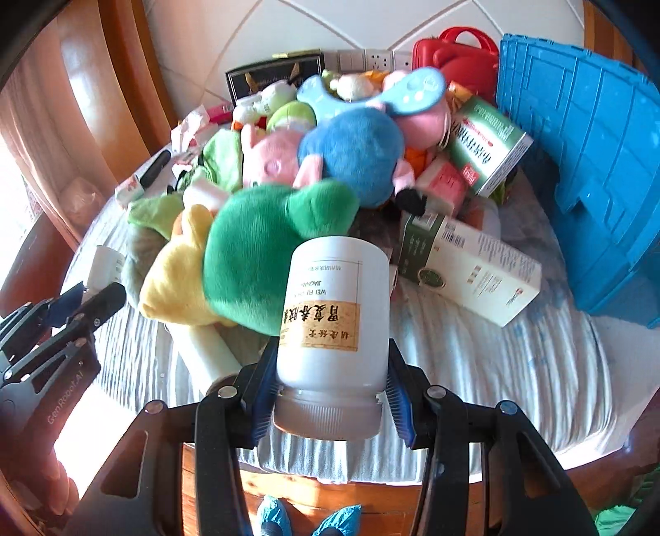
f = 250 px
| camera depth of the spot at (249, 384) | 7.9 centimetres |
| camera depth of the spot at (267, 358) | 9.5 centimetres |
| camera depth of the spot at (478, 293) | 22.6 centimetres |
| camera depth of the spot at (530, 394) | 18.5 centimetres |
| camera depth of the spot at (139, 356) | 25.4 centimetres |
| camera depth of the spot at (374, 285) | 10.1 centimetres |
